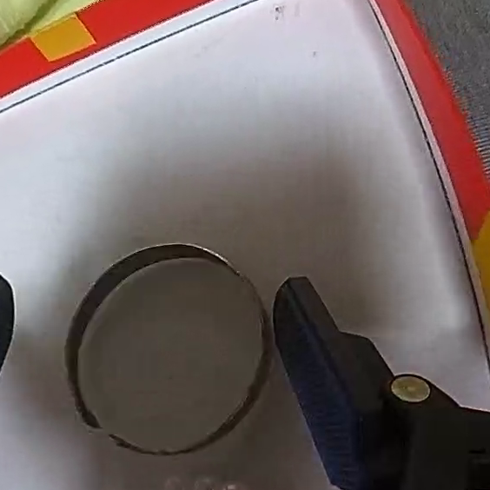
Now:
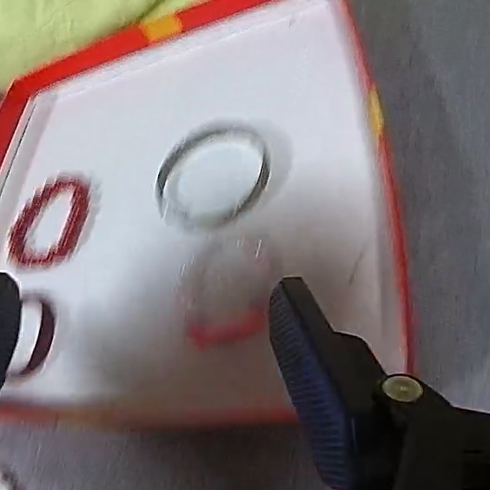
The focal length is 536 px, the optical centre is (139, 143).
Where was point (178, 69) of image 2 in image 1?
[95, 109]
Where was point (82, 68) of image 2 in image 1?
out of view
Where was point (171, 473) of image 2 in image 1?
out of view
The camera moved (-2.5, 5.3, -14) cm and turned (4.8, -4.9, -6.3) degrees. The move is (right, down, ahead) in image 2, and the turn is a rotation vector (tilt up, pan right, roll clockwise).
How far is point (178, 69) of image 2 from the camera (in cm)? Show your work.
Match in image 1: (95, 109)
Lens distortion: small
Corrected for the turn = (95, 109) rotated by (-4.8, 4.9, 6.3) degrees = (142, 152)
Shift in y = 152 - 69 = 83 px
Pixels from centre = 152 - 143 = 9 px
Depth = (focal length * move down - pixels from centre * move ahead) / shift = (536 * 5.3 - 9 * (-14)) / 83 = (2840.8 - (-126)) / 83 = 2966.8 / 83 = 35.7 cm
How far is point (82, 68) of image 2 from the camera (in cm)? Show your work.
Match in image 1: out of view, so can't triangulate
Depth ≈ 40.7 cm
